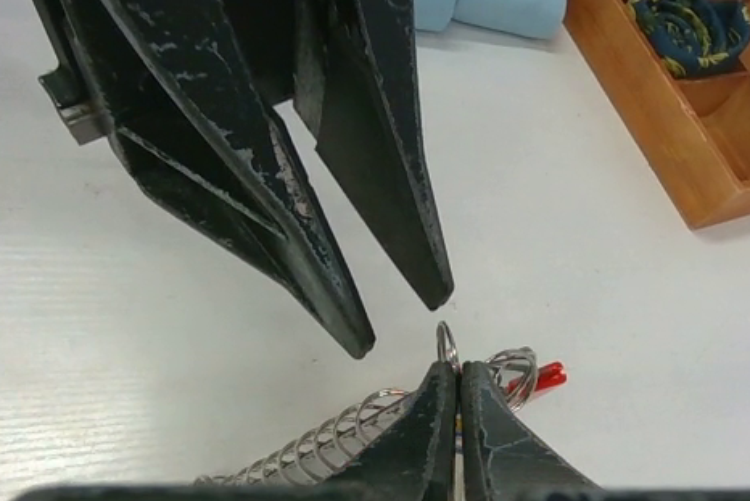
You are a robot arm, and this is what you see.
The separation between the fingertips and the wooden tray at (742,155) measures forty centimetres.
